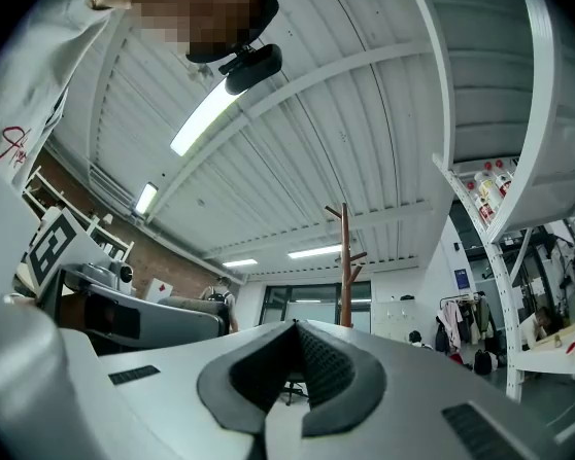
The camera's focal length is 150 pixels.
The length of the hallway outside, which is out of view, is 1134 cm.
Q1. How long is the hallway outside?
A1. The hallway outside is 1134 cm long.

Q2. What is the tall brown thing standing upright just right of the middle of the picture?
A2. It looks like a wooden post with short peg-like branches, similar to a coat stand.

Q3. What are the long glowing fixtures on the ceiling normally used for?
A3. They are normally used to light up the room.

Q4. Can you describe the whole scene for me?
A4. This is a wide, low-angle view of a workshop-like room with a white ribbed ceiling and a brick wall on the left. Dark gripper fingers reach out over a pale surface at the bottom, and white metal shelving stands on the right. Clothes hang in the background, and a few people are partly visible around the room.

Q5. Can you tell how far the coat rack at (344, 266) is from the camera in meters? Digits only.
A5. 0.54

